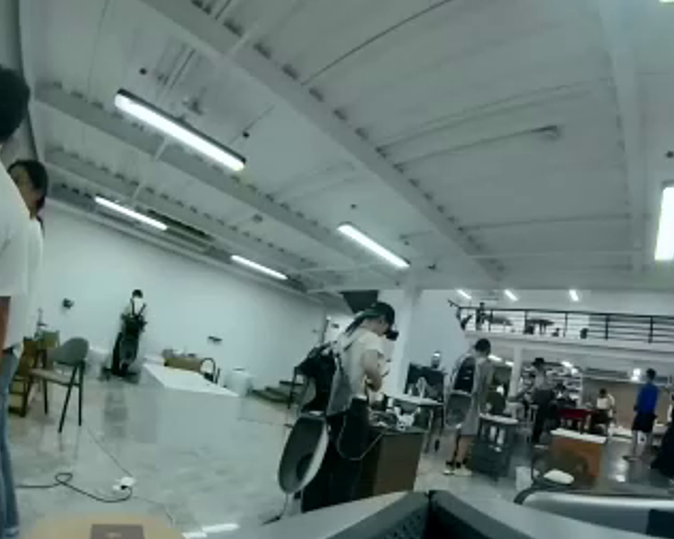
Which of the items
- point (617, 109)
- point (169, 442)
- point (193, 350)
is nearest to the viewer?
point (617, 109)

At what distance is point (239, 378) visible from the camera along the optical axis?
18.639 ft

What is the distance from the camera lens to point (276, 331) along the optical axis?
608.0 cm

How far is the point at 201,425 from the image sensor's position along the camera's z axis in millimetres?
3083

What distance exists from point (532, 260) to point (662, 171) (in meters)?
2.28

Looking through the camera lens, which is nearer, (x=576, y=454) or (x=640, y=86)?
(x=640, y=86)

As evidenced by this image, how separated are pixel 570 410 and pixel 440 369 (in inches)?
81.96

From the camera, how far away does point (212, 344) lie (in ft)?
18.70

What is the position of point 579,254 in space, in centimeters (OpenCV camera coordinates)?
(291.6, -30.5, 329.1)

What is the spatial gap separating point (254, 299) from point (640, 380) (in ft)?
21.70

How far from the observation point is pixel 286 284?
6.23 metres

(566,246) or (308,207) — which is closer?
(566,246)

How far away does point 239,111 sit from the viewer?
2800mm

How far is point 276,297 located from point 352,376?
4.62 m

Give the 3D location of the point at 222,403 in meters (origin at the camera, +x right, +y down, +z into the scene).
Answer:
(-1.262, 1.366, 3.289)

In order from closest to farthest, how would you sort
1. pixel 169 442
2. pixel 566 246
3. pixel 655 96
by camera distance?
pixel 655 96 → pixel 169 442 → pixel 566 246

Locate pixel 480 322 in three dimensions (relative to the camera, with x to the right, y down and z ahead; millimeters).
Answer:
(2097, 748, 4385)

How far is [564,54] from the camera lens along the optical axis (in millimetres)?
1422

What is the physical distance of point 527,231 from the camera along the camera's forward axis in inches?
129.25

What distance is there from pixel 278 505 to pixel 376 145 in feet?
9.78

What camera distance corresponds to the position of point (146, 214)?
5.22 meters

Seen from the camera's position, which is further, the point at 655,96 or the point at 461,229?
the point at 461,229

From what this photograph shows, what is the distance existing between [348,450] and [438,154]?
2395 mm
